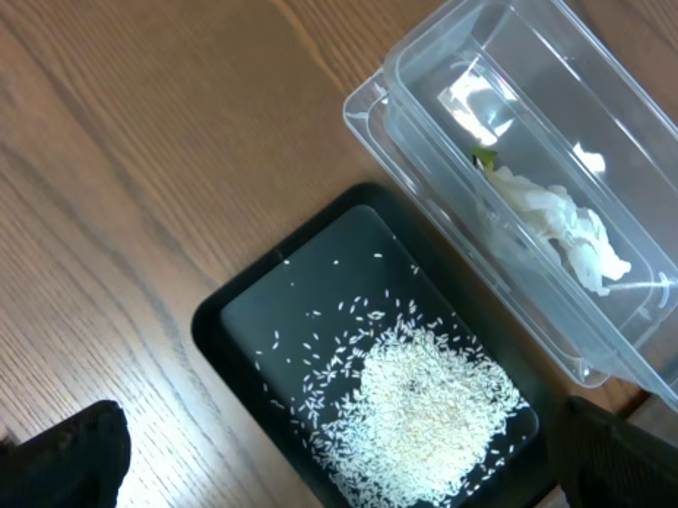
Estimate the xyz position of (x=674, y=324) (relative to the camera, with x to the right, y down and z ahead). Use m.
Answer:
(0.296, 0.063, 0.417)

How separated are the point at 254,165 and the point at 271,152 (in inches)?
0.70

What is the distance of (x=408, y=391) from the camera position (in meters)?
0.391

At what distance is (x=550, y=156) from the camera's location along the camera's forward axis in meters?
0.423

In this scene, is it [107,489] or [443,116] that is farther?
[443,116]

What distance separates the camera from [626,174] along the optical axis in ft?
1.292

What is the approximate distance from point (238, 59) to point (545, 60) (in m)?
0.254

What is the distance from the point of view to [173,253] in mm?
386

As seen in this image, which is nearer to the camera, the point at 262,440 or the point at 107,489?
the point at 107,489

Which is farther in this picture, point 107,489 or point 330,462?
point 330,462

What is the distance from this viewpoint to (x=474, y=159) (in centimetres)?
41.5

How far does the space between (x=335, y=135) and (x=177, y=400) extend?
0.839ft

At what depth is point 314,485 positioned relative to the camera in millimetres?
375

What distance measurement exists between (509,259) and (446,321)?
0.073 m

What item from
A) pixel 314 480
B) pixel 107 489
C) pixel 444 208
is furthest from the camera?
pixel 444 208

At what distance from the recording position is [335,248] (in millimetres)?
398

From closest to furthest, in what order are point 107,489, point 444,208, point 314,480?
point 107,489, point 314,480, point 444,208

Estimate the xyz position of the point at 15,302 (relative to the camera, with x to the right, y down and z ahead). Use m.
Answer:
(-0.256, 0.039, 0.370)

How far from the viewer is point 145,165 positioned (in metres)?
0.392

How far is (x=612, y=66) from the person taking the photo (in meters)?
0.337

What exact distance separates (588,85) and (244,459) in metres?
0.395

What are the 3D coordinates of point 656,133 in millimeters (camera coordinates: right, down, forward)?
(231, -88, 344)

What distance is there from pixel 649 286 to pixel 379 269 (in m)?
0.246
